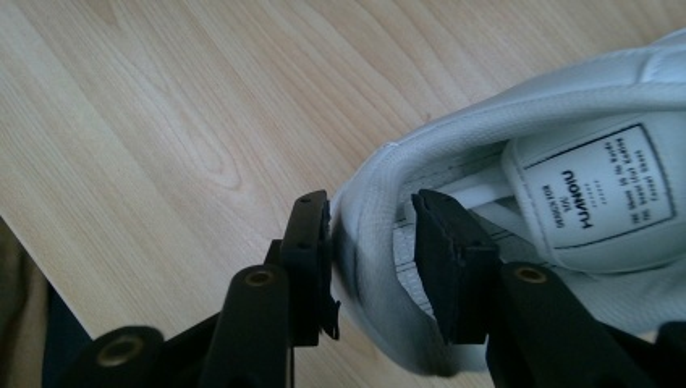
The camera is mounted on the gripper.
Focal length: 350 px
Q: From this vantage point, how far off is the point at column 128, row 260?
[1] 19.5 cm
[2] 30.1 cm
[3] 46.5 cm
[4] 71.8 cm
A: [1] 19.5 cm
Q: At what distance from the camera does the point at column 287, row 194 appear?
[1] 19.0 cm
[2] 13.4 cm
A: [1] 19.0 cm
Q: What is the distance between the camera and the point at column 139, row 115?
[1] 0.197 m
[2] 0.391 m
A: [1] 0.197 m
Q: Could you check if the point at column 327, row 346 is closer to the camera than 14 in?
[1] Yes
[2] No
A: [1] Yes
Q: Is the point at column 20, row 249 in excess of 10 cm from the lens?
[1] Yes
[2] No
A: [1] Yes
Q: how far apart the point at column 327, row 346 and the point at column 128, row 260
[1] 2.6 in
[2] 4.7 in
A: [2] 4.7 in
